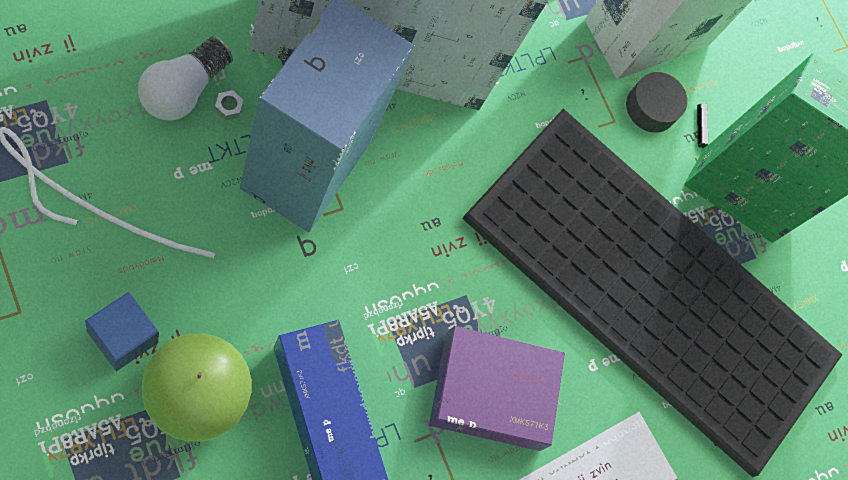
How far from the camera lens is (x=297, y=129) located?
0.766 meters

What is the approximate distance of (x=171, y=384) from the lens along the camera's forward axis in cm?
78.7

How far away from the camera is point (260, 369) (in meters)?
0.869

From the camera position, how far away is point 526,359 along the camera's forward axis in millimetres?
885

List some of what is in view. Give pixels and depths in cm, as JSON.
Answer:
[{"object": "bulb", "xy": [181, 79], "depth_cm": 88.0}, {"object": "box", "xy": [497, 389], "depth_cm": 87.3}]

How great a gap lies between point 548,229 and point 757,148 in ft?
0.555

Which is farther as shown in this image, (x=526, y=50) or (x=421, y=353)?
(x=526, y=50)

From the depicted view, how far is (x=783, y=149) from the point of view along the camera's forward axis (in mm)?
885

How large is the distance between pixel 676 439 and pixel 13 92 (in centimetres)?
56.8

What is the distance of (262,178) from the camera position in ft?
2.844

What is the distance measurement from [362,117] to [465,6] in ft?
0.412

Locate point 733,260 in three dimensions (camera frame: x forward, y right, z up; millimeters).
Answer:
(967, 250, -17)

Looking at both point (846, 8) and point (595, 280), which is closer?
point (595, 280)

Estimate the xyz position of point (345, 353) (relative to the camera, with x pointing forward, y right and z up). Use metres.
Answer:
(0.845, -0.056, -0.080)

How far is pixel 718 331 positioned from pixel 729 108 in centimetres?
20.8

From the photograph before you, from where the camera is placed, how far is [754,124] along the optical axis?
2.887ft

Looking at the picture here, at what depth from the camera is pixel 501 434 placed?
0.865m

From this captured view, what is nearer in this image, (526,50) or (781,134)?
(781,134)
